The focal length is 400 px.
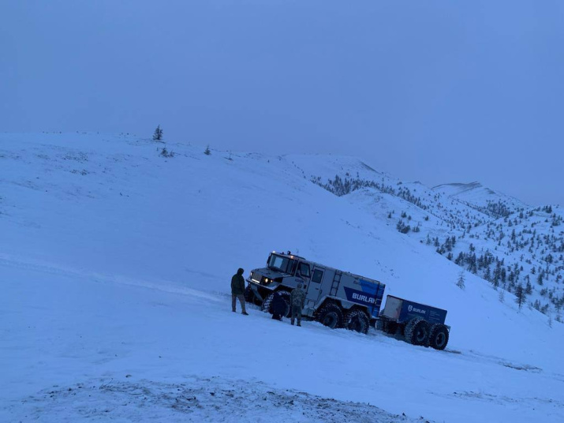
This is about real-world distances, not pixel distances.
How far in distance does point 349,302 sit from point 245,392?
12710mm

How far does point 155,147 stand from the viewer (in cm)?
3956

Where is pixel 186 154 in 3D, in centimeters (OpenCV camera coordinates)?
(-964, -578, 4053)

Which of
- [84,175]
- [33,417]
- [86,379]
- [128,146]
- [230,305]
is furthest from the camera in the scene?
[128,146]

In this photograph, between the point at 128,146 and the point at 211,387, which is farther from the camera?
the point at 128,146

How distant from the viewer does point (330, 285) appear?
749 inches

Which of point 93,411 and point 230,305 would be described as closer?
point 93,411

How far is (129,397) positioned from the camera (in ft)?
19.8

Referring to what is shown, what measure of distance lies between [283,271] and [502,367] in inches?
407

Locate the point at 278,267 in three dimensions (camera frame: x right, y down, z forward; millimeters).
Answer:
(-189, 2667, 19250)

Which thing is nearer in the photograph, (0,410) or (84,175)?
(0,410)

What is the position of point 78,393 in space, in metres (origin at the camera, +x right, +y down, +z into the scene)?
(-3.02, 2.70, 5.96)

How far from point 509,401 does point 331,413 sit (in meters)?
6.92

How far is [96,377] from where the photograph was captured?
6.83m

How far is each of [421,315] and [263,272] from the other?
30.3ft

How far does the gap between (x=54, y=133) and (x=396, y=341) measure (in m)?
37.4

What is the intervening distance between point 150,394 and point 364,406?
12.7ft

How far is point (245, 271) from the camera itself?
2573 centimetres

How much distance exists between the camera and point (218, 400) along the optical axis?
651 cm

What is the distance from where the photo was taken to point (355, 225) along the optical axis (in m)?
41.1

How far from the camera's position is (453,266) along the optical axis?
1706 inches

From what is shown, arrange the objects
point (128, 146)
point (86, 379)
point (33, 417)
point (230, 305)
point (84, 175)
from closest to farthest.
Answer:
point (33, 417) < point (86, 379) < point (230, 305) < point (84, 175) < point (128, 146)

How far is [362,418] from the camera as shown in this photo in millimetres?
6676
